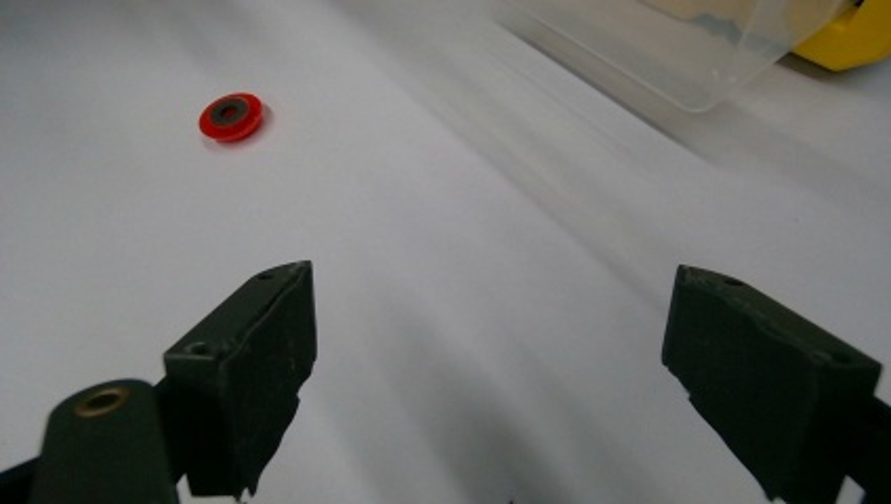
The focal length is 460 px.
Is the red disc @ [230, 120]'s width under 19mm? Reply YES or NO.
NO
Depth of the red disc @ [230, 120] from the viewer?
206mm
